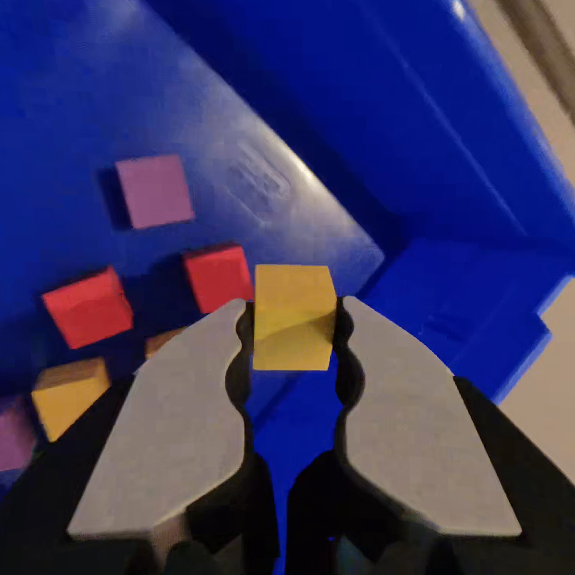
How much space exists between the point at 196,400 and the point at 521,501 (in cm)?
6.3

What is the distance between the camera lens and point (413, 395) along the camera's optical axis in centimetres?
8.6

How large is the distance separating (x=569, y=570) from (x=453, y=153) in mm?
139

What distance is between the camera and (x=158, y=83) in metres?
0.190

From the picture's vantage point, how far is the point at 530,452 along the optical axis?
7.2 centimetres

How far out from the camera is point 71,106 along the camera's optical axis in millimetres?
182

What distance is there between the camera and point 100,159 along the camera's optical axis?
0.617 feet

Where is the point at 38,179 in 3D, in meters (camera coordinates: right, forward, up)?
(-0.104, 0.182, 0.043)

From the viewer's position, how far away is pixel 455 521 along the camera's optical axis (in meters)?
0.060

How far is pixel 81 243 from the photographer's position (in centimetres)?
19.1

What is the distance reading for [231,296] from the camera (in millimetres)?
189

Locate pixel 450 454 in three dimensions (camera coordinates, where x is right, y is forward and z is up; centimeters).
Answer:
(3.0, 7.2, -3.1)

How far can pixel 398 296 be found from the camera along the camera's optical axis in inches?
8.63

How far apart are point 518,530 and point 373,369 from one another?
42 millimetres

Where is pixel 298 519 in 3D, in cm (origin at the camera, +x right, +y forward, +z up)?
(0.5, 16.7, -10.1)
